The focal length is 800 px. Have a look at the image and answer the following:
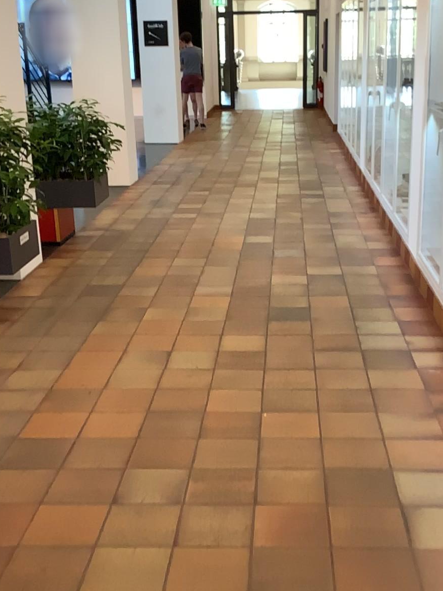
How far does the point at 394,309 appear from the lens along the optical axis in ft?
15.4

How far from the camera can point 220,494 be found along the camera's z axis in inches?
114

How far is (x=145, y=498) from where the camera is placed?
2.88 metres

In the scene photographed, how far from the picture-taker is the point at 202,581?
95.6 inches

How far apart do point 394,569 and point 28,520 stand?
1.22 metres

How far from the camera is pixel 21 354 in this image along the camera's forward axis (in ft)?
13.9

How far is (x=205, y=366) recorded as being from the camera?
13.2ft

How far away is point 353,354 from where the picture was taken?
13.4 ft

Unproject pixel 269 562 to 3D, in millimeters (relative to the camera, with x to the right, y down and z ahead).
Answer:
(151, 827, 2498)

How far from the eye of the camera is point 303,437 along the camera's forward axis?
327cm

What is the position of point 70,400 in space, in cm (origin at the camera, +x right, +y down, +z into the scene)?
(-69, 48, 370)

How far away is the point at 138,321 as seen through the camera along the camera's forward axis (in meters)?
4.66

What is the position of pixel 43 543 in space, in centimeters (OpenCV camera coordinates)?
(-57, 80, 263)
